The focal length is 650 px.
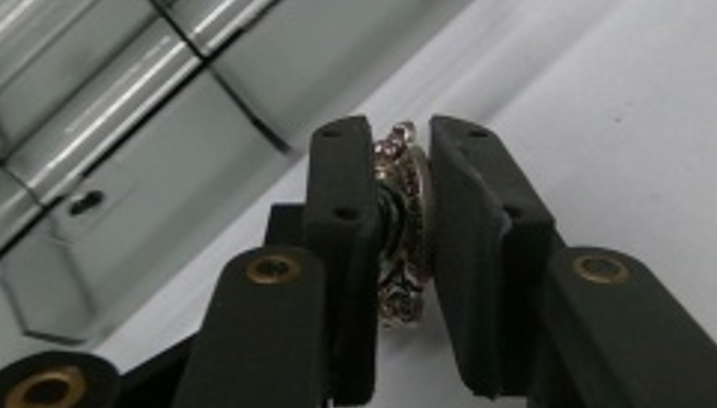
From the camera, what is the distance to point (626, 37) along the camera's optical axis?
126mm

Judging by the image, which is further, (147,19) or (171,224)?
(147,19)

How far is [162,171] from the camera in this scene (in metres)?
0.113

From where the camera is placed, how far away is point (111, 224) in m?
0.115

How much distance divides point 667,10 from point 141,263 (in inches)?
4.59

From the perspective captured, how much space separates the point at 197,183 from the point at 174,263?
27 millimetres

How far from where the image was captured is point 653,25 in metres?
0.125

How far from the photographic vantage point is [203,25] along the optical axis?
16.3 cm

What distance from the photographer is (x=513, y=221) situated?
76 mm

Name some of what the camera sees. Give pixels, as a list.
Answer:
- small ring (400, 230)

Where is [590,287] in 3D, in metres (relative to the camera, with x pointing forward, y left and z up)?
(0.070, -0.025, -0.009)

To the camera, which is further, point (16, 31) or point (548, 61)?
point (16, 31)

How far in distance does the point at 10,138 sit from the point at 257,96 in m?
0.086

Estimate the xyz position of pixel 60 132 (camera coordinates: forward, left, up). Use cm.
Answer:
(16.3, 7.6, 1.8)

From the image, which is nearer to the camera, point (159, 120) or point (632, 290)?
point (632, 290)

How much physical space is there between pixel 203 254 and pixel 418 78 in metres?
0.061

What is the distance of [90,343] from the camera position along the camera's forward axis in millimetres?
144

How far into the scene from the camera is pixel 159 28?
0.163 meters
